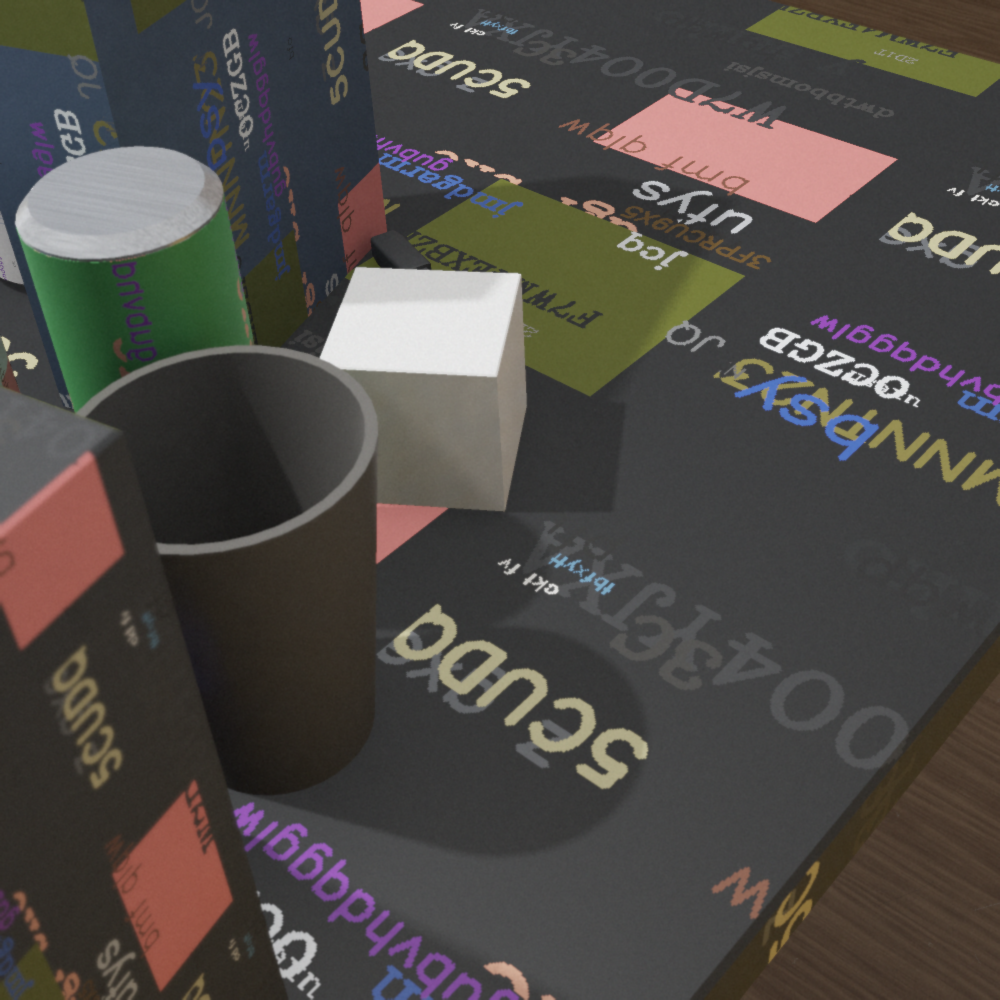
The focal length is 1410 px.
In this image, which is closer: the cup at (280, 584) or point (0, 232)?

Pretty sure it's the cup at (280, 584).

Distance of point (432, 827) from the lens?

About 14.6 inches.

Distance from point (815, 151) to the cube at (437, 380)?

Around 11.1 inches.

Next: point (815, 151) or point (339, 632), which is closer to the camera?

Point (339, 632), it seems.

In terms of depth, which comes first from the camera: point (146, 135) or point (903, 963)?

That would be point (146, 135).

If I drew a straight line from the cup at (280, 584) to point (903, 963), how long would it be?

I'd say 40.3 inches.

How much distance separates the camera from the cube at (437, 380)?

Looks like 16.9 inches.

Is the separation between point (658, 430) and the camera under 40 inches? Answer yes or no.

Yes

